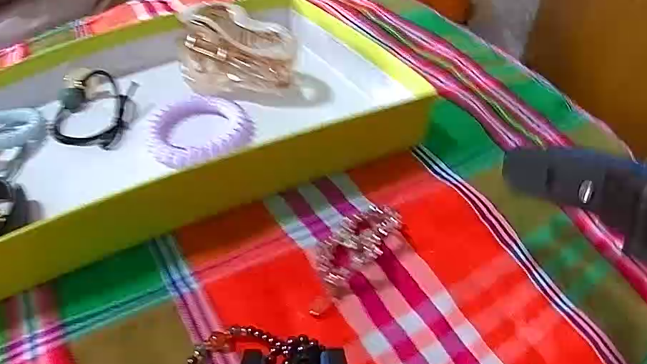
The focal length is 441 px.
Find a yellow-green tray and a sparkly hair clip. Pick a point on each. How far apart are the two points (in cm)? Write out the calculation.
Yellow-green tray: at (154, 215), depth ≈ 16.1 cm
Sparkly hair clip: at (359, 244), depth ≈ 17.0 cm
Gap in the image plane ≈ 7.9 cm
Depth gap = 17.0 - 16.1 = 0.9 cm
Total distance = sqrt(gap in the image plane^2 + depth gap^2) = sqrt(7.9^2 + 0.9^2) = 8.0 cm
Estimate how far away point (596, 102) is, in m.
0.817
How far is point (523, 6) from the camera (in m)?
1.097
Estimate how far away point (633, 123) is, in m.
0.675
